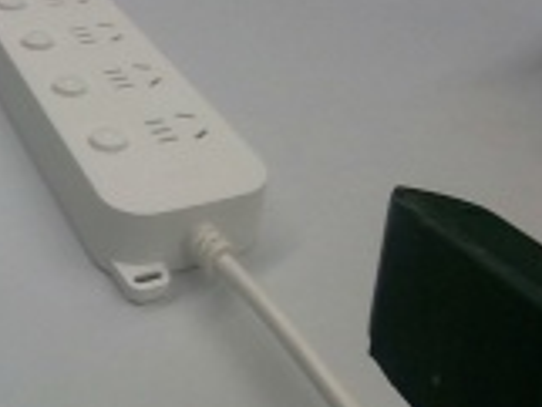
Please report the distance between the lens and the surface at <220, 65>. [mm] Roughly is fine.
The depth is 408 millimeters.
Between the surface at <240, 142> and the surface at <72, 405>, which is at greater depth?
The surface at <240, 142> is the more distant one.
Distance of the surface at <533, 290> relative to the surface at <220, 65>? [mm] Roughly is fine.
Roughly 336 millimeters in a straight line.
Which has the larger distance to the camera, the surface at <287, 112> or the surface at <196, 307>?
Probably the surface at <287, 112>.
How far does the camera sit from the surface at <533, 290>? [mm] Roughly is fine.
Maybe 89 millimeters.
